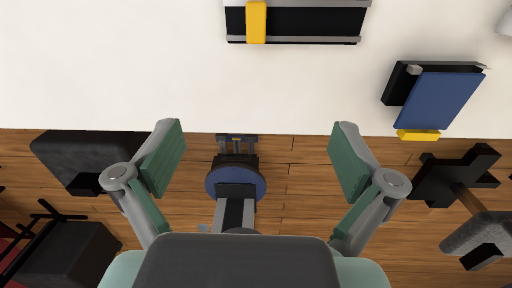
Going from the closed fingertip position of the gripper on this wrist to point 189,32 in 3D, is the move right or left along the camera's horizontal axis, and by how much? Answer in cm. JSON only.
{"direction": "left", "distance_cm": 11.3}

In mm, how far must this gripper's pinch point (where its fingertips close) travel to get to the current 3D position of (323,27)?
288

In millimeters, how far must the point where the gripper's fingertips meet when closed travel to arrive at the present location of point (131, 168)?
73

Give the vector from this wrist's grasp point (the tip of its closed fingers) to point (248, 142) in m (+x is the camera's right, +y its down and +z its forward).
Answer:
(-0.052, -0.004, 1.294)

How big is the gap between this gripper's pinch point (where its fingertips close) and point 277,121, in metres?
0.329

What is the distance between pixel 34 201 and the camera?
6.750 ft

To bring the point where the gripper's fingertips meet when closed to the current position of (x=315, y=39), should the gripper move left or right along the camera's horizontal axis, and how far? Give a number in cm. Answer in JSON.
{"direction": "right", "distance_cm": 9.7}

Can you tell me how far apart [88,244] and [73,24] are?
253.5 centimetres

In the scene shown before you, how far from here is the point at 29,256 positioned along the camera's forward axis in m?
1.968

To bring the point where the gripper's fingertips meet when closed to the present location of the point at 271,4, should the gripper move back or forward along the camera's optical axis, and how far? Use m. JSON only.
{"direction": "forward", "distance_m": 0.172}

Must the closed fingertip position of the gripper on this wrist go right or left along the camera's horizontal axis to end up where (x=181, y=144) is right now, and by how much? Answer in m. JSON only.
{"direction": "left", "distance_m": 0.048}

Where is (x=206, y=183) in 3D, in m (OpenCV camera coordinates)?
(-0.341, 0.272, 1.417)

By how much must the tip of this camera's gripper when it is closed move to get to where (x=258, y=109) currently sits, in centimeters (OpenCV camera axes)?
(0.5, -6.8, 30.5)

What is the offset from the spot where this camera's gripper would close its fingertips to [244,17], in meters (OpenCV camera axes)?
(-0.018, -0.194, 0.190)

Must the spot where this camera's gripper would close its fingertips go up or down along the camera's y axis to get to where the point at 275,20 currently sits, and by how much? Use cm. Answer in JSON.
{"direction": "up", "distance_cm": 19.0}

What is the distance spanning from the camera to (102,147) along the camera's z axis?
3.028 feet

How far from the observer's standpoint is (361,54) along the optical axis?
0.364 metres

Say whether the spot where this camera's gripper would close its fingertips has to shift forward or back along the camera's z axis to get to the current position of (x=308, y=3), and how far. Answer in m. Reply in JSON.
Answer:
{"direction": "forward", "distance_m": 0.169}

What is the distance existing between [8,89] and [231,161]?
42.44 inches

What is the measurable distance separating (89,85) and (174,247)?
521 mm
